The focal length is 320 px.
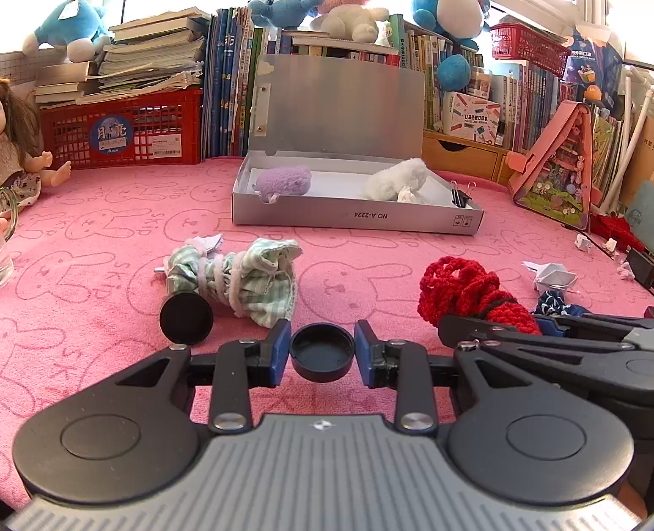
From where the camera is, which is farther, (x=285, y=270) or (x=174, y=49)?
(x=174, y=49)

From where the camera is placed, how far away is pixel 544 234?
42.5cm

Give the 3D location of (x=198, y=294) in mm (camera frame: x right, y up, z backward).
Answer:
(-83, -19, -192)

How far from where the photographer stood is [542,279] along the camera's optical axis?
25.8 cm

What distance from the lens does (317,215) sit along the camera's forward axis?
0.327 metres

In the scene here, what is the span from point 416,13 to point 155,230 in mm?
634

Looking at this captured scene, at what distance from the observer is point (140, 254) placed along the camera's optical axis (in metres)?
0.256

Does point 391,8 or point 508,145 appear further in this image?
point 508,145

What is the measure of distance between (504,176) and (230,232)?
60.1 centimetres

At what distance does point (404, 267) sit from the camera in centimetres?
28.8

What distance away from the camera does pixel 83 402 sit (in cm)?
5.4

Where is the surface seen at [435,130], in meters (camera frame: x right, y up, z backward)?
(0.238, 0.292, -0.616)

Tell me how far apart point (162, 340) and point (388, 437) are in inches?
6.70

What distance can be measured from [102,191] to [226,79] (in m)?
0.286

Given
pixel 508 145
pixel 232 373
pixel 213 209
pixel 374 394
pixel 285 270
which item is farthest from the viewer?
pixel 508 145

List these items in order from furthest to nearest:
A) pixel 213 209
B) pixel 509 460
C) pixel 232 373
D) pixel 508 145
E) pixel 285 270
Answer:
pixel 508 145 → pixel 213 209 → pixel 285 270 → pixel 232 373 → pixel 509 460

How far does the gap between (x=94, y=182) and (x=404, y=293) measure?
0.509 m

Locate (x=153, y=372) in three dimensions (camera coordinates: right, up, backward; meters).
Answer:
(-0.053, -0.033, -0.082)

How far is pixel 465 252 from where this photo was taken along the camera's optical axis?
33.5 centimetres

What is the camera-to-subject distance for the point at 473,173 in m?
0.610

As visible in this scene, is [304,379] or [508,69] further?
[508,69]

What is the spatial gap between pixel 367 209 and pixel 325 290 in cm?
12.5

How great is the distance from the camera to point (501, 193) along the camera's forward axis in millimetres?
592
